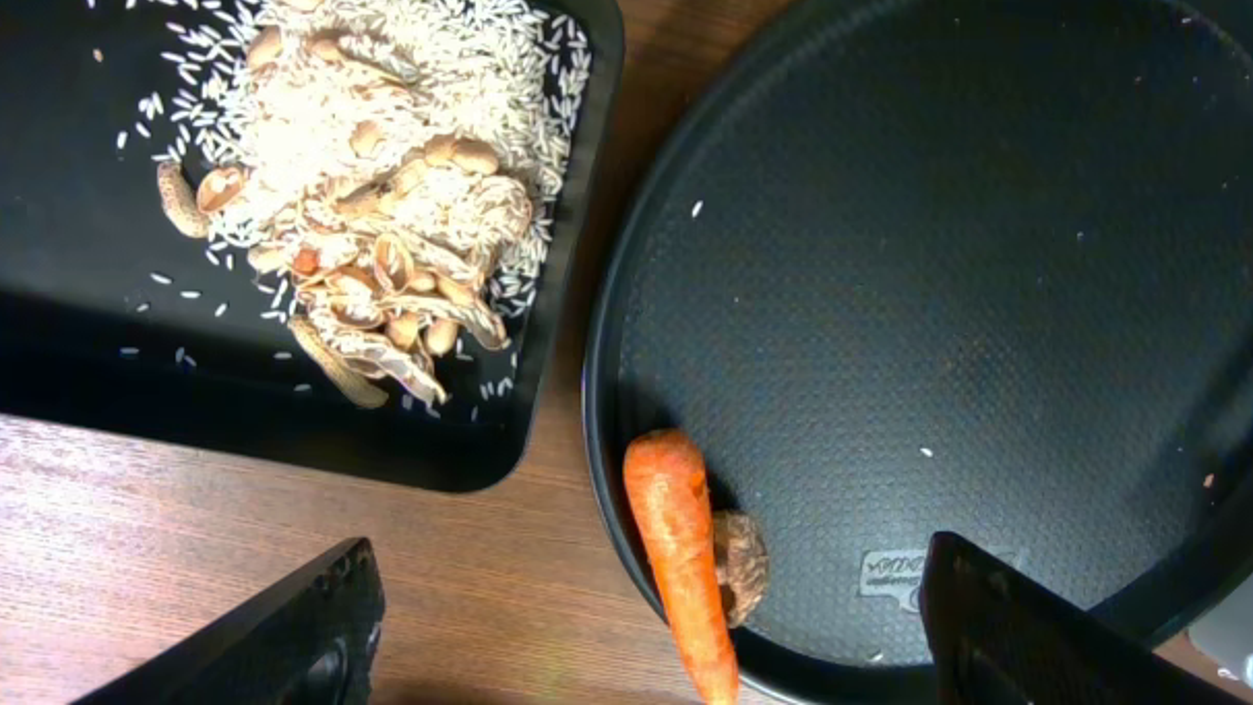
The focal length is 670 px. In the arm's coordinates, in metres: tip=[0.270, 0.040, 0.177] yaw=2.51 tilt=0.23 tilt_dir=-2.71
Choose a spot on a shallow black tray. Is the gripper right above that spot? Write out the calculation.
Shallow black tray: pixel (83, 230)
Going straight down, the gripper lands at: (605, 308)
Gap right in the image ≈ -0.189 m
Gap up in the image ≈ 0.029 m
Image right, in the arm's axes = (cos(yaw), sin(yaw)) = (cos(2.51), sin(2.51)) = (-0.807, 0.590)
Image up, in the arm's axes = (-sin(yaw), cos(yaw)) = (-0.590, -0.807)
Move = gap right × image right + gap up × image up = -0.189 × (-0.807, 0.590) + 0.029 × (-0.590, -0.807) = (0.135, -0.135) m
New position = tip + move = (0.270, 0.040) + (0.135, -0.135) = (0.405, -0.095) m
Distance to move = √(0.135² + (-0.135)²) = 0.191 m
Lined up (within 0.02 m)? 0.191 ≥ 0.02, so no
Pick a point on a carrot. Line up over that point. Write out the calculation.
Carrot: pixel (662, 464)
Going straight down, the gripper lands at: (605, 308)
Gap right in the image ≈ 0.021 m
Gap up in the image ≈ -0.060 m
Image right, in the arm's axes = (cos(yaw), sin(yaw)) = (cos(2.51), sin(2.51)) = (-0.807, 0.590)
Image up, in the arm's axes = (-sin(yaw), cos(yaw)) = (-0.590, -0.807)
Move = gap right × image right + gap up × image up = 0.021 × (-0.807, 0.590) + (-0.060) × (-0.590, -0.807) = (0.018, 0.061) m
New position = tip + move = (0.270, 0.040) + (0.018, 0.061) = (0.288, 0.101) m
Distance to move = √(0.018² + 0.061²) = 0.064 m
Lined up before moving (within 0.02 m)? 0.064 ≥ 0.02, so no
